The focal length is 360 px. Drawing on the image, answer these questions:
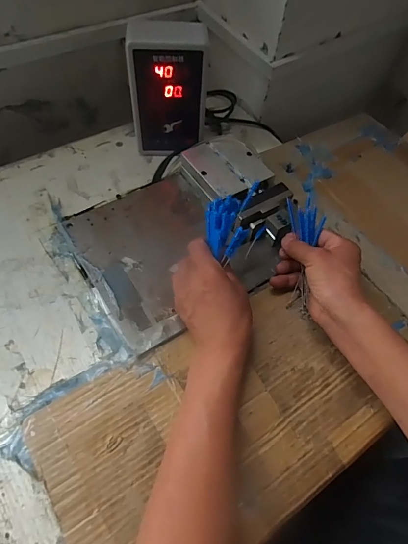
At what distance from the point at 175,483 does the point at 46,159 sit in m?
0.517

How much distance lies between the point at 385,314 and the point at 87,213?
435mm

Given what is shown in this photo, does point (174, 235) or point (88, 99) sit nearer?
point (174, 235)

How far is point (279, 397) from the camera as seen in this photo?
1.318 feet

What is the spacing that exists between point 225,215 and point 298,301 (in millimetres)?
163

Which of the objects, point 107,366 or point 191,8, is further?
point 191,8

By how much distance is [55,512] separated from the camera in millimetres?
331

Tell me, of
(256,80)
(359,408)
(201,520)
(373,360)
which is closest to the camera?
(201,520)

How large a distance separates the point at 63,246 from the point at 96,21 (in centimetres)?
40.5

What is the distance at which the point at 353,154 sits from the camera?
25.63 inches

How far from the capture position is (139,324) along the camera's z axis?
42.8 cm

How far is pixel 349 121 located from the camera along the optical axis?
0.716m

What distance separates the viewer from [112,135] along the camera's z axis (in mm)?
634

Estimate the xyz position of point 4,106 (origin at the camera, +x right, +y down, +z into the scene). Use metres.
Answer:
(-0.338, -0.281, 0.609)

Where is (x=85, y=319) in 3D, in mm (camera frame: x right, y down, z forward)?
(-145, 58, 438)

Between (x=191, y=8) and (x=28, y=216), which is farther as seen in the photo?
(x=191, y=8)

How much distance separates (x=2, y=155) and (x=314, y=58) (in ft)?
1.976

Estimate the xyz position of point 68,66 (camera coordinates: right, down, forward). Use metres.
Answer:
(-0.236, -0.358, 0.624)

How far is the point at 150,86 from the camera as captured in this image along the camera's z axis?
19.81 inches

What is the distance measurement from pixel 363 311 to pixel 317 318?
0.180ft

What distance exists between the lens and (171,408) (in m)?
0.388

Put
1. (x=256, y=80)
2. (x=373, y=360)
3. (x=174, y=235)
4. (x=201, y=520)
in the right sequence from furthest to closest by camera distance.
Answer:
(x=256, y=80) → (x=174, y=235) → (x=373, y=360) → (x=201, y=520)

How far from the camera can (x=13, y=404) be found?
381mm
